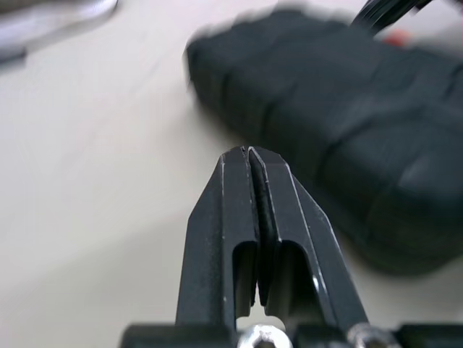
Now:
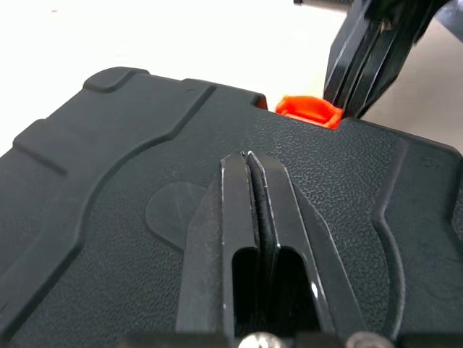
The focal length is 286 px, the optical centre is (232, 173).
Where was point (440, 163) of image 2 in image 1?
out of view
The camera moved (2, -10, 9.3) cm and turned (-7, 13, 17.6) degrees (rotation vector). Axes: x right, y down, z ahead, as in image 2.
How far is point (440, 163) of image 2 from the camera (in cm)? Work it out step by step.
In image 1: out of view, so can't triangulate
Depth ~ 10.8 cm
